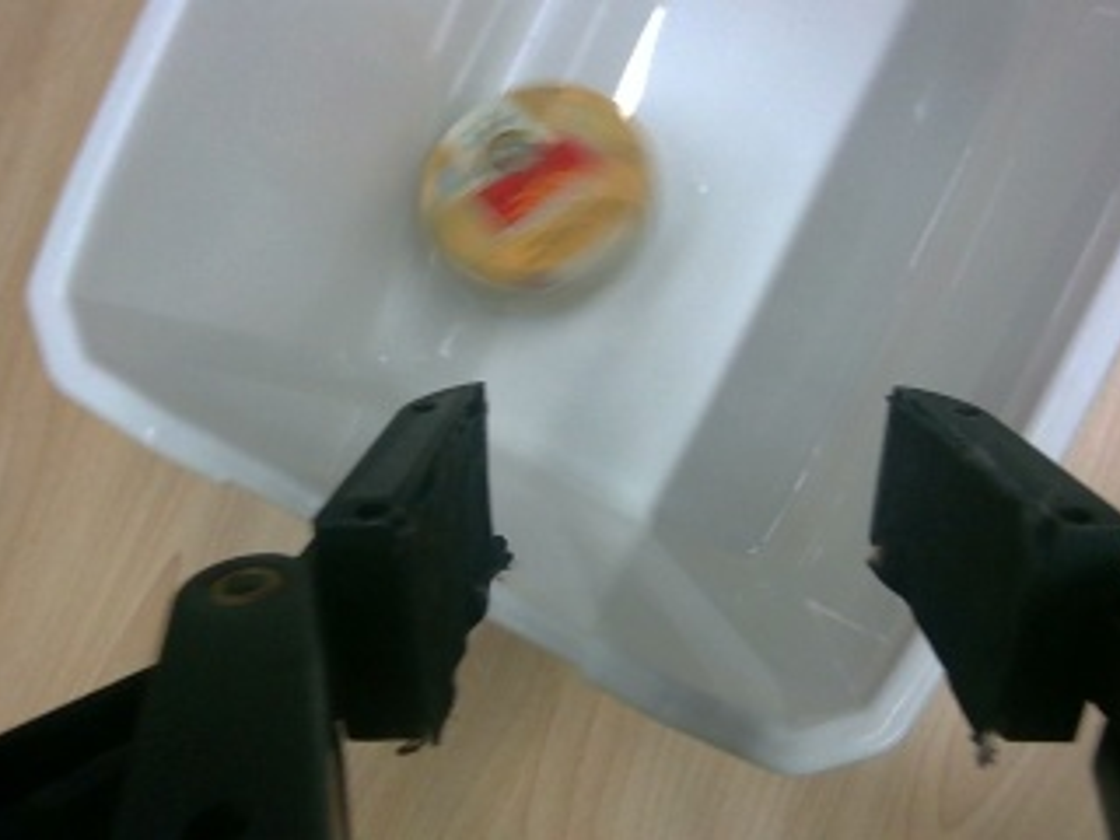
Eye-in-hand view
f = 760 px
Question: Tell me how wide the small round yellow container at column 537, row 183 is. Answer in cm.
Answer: approximately 7.4 cm

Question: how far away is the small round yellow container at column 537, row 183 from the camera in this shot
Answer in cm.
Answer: approximately 23.8 cm

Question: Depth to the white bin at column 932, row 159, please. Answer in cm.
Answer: approximately 24.7 cm

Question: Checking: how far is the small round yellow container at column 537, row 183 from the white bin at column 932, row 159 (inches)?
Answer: approximately 5.1 in

